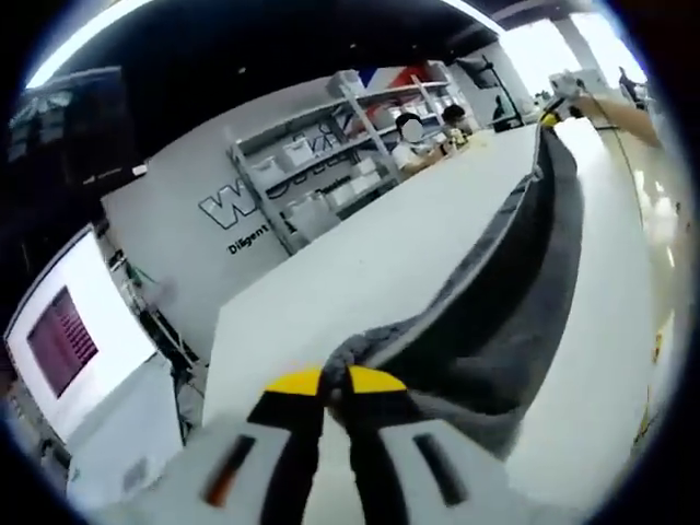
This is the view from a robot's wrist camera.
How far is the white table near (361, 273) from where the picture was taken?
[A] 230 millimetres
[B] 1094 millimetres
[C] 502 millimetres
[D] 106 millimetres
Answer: [C]
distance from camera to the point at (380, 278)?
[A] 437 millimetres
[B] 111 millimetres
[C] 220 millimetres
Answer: [A]
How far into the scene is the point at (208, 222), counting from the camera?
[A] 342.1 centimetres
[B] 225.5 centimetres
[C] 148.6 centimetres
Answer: [B]
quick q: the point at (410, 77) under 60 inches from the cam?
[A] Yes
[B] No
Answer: [B]
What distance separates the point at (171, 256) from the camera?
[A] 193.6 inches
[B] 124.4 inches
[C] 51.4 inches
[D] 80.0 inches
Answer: [D]
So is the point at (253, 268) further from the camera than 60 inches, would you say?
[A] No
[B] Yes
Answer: [B]
